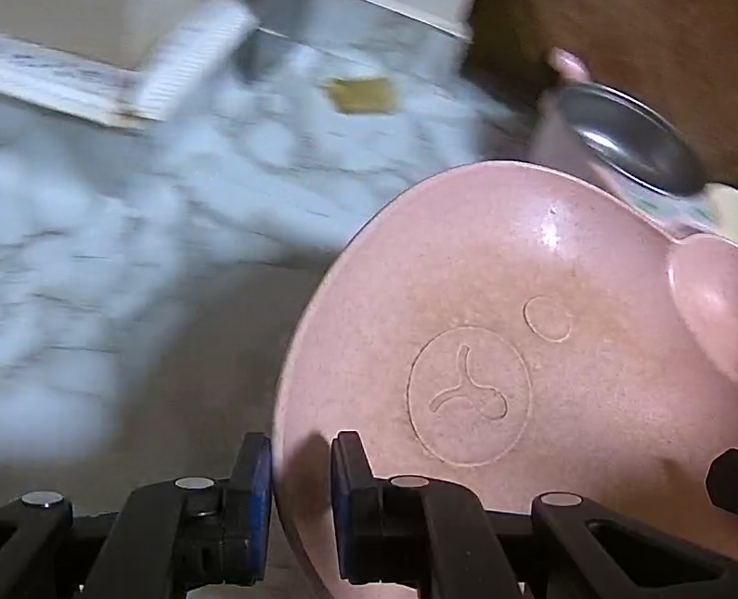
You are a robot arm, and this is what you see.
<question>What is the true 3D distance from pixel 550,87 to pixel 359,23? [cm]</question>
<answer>15.9 cm</answer>
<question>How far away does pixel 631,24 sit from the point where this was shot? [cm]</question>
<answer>46.9 cm</answer>
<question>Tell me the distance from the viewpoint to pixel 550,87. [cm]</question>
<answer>52.4 cm</answer>
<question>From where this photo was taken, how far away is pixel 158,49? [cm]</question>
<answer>33.9 cm</answer>
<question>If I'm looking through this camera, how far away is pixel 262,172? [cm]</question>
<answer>41.3 cm</answer>
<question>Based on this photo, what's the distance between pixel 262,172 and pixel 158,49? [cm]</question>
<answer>10.3 cm</answer>
